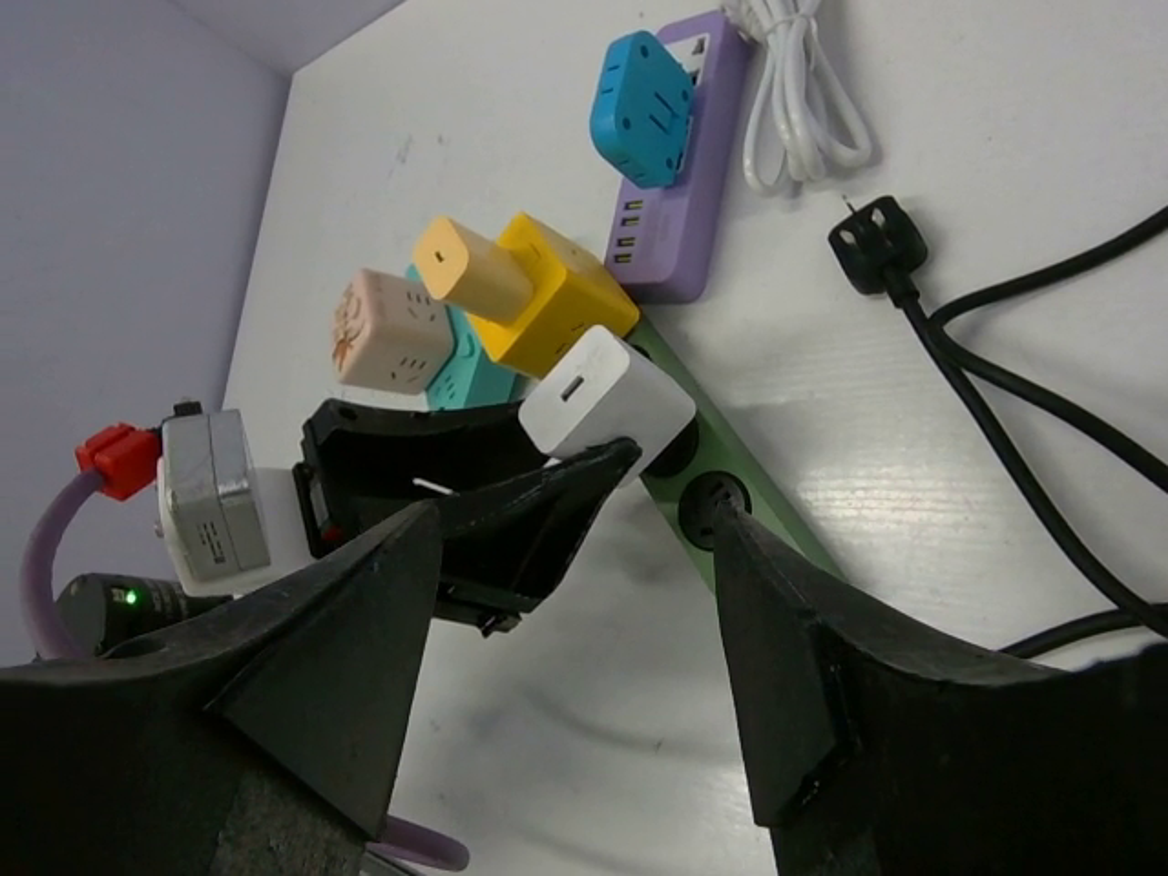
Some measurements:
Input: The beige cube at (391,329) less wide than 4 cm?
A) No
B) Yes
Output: A
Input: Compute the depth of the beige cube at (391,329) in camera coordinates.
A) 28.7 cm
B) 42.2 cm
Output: B
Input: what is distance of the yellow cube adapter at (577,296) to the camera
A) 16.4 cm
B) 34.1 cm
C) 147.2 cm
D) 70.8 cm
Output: B
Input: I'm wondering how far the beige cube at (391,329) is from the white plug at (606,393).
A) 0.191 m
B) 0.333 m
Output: A
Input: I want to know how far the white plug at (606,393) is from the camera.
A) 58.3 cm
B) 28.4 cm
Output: B
